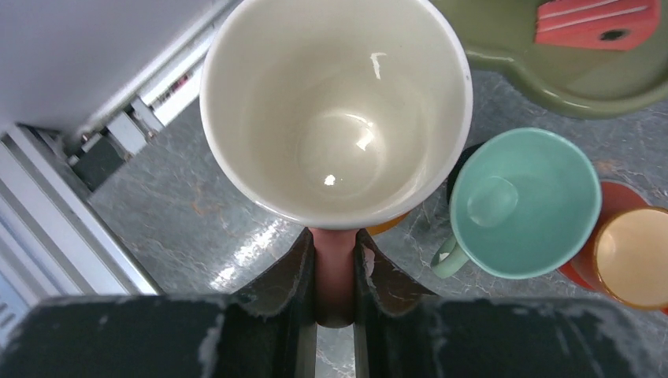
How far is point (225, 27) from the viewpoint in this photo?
0.102m

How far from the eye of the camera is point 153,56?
30.5 cm

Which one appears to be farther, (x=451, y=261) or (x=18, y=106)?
(x=18, y=106)

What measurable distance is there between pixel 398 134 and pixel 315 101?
0.123 ft

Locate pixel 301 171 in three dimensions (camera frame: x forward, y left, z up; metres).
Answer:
(0.147, 0.016, 0.008)

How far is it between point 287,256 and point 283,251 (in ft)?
0.579

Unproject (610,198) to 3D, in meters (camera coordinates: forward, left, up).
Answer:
(0.259, -0.209, -0.006)

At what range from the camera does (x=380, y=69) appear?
0.127 metres

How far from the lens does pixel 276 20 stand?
11.0 cm

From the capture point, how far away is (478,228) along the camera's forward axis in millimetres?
262

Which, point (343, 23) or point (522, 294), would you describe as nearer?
point (343, 23)

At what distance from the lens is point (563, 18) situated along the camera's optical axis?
0.254 m

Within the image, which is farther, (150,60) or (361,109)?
(150,60)

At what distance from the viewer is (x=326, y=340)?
0.273 meters

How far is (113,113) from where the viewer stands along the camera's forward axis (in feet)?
0.997

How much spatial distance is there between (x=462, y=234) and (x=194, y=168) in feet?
0.698

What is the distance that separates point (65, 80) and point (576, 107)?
0.411m
